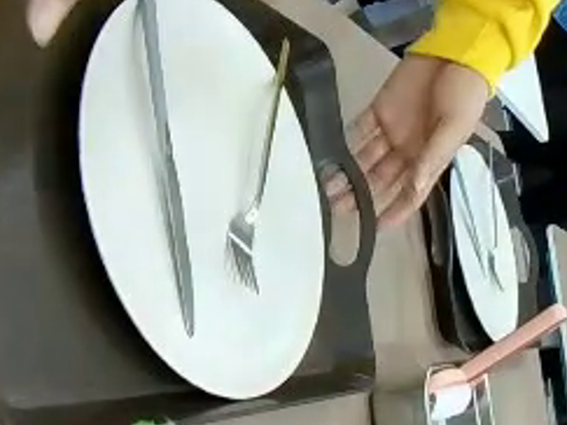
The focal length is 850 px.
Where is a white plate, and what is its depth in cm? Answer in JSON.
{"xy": [248, 344], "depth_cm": 52.1}
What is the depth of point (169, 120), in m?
0.51
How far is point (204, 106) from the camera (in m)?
0.55
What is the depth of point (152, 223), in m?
0.47
